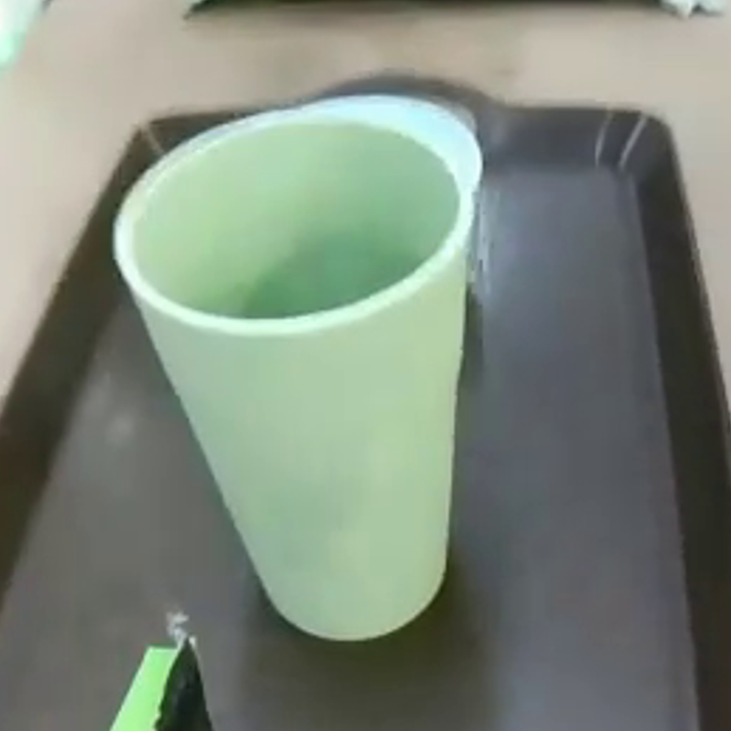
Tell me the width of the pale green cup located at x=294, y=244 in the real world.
Approx. 77 mm.
